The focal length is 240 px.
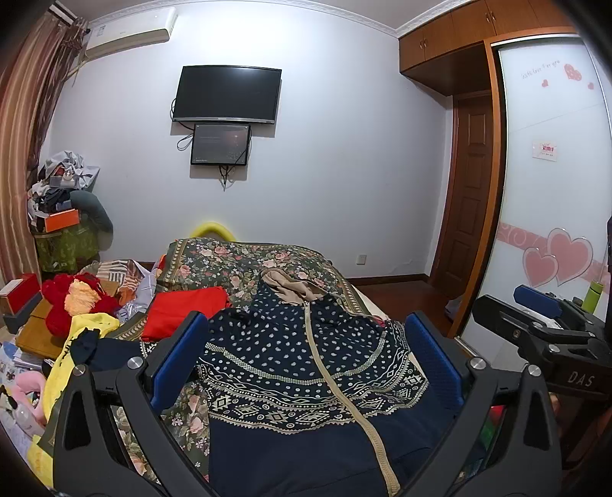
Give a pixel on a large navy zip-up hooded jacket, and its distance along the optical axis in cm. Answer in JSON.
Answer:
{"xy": [306, 363], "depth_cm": 45.5}

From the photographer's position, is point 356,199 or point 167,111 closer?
point 167,111

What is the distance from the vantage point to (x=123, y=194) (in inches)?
51.96

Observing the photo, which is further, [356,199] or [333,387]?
[356,199]

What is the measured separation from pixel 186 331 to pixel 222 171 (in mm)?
1618

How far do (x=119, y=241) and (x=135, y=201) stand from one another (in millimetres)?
359

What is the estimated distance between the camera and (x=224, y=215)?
161.2cm

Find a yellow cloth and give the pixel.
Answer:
(58, 380)

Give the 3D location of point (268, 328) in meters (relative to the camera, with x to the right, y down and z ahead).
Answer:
(-0.090, 0.198, 0.536)

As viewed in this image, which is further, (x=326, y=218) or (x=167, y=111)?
(x=326, y=218)

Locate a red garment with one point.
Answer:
[183,313]

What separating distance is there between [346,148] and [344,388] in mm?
1710

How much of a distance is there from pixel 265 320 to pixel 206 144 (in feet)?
4.28

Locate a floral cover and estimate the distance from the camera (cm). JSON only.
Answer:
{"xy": [237, 259], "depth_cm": 91.5}

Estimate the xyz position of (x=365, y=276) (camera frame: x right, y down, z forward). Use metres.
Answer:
(0.556, 0.285, 2.139)

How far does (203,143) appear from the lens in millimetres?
1348

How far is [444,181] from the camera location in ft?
6.65

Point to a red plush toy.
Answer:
(77, 302)

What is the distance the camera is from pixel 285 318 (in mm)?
586

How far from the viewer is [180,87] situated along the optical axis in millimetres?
1162

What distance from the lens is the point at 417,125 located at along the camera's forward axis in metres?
1.81

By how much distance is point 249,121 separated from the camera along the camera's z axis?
1.39 meters
